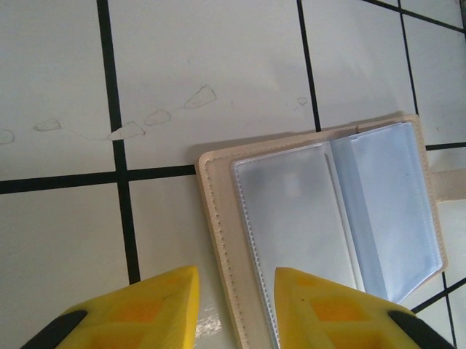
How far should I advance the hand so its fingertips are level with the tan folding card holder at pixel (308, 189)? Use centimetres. approximately 5.4 cm
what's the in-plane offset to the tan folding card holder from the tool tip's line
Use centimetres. right: 3.5 cm / up: 0.5 cm
